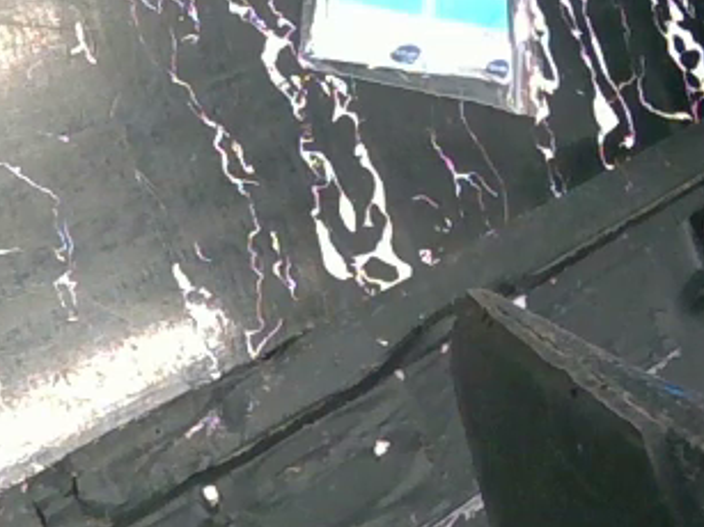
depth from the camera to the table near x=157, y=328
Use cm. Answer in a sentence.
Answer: The table near x=157, y=328 appears at a camera distance of 35.4 centimetres.
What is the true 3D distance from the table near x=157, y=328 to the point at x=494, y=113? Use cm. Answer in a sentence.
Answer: Measured point to point, the table near x=157, y=328 and the point at x=494, y=113 are 19.4 centimetres apart.
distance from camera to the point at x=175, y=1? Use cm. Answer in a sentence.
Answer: The range from the camera to the point at x=175, y=1 is 36.8 centimetres.
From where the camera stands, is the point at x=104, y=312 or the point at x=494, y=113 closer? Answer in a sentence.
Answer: Checking the point at x=104, y=312 against the point at x=494, y=113, the one with less depth is the point at x=104, y=312.
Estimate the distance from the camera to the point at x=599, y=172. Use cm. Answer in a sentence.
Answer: The point at x=599, y=172 sits 50.0 centimetres from the camera.
